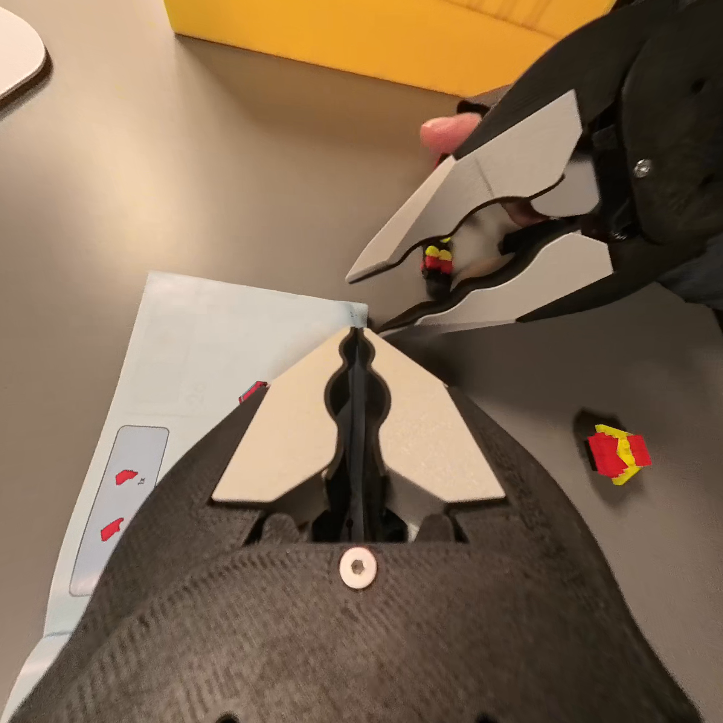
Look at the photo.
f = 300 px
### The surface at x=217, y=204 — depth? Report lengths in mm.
Approx. 160 mm

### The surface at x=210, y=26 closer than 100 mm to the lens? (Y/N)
N

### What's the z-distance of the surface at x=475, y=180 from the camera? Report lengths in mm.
Approx. 114 mm

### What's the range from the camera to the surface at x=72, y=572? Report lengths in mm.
Approx. 101 mm

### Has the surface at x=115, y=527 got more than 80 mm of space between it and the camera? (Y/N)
Y

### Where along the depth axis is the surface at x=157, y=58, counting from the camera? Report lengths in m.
Approx. 0.177 m

